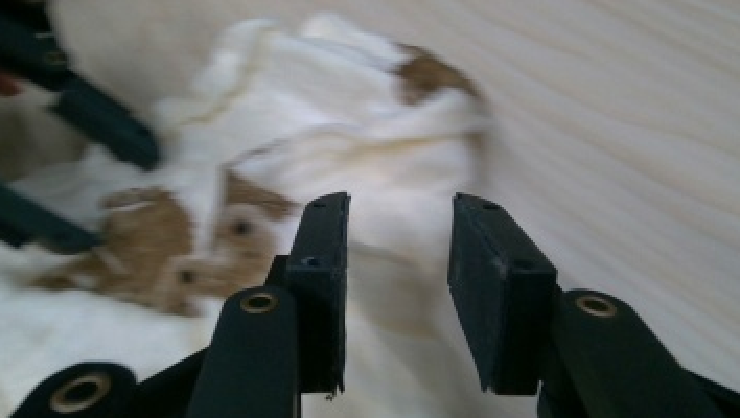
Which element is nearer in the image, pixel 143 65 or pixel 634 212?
pixel 634 212

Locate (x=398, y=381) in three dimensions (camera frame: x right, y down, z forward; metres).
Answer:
(0.008, 0.050, 0.133)

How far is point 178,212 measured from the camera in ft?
0.548

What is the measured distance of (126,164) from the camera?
18.3cm

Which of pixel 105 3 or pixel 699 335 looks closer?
pixel 699 335

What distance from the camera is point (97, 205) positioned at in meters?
0.173

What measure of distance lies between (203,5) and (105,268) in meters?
0.148

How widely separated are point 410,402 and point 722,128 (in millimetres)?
140

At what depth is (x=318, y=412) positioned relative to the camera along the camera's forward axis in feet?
0.431

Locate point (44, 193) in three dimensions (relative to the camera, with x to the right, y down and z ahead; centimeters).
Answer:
(-13.3, -0.6, 18.0)

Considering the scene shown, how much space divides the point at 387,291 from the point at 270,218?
0.157 feet

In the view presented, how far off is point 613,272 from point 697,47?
0.342 ft

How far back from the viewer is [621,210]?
0.149 m

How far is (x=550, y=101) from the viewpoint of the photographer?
173 millimetres

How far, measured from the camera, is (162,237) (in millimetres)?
163

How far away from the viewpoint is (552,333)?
2.70 inches

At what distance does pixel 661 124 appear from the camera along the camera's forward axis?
163mm

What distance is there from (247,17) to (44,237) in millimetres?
140

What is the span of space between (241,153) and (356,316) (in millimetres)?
80

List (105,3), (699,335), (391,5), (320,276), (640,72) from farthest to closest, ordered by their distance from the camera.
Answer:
1. (105,3)
2. (391,5)
3. (640,72)
4. (699,335)
5. (320,276)

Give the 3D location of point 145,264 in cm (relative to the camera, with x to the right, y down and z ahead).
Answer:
(-8.0, 2.0, 15.9)

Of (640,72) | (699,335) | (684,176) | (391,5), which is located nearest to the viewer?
(699,335)

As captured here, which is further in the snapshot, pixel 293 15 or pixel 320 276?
pixel 293 15
